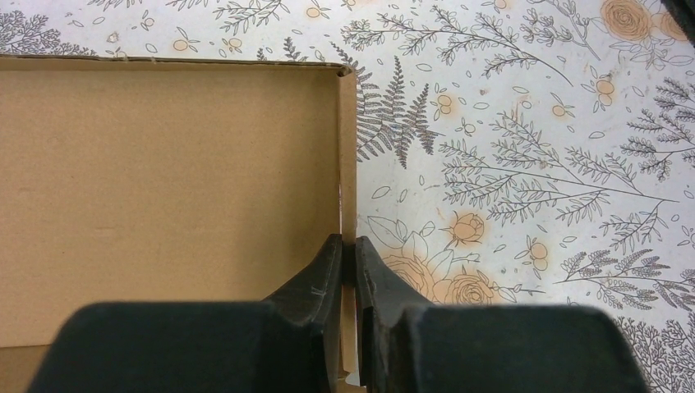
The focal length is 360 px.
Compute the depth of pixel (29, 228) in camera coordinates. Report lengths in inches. 6.2in
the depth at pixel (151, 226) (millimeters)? 160mm
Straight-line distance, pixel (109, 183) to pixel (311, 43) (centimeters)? 14.6cm
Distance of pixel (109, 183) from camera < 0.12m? No
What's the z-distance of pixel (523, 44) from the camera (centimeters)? 24.7cm
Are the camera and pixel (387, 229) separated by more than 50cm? No
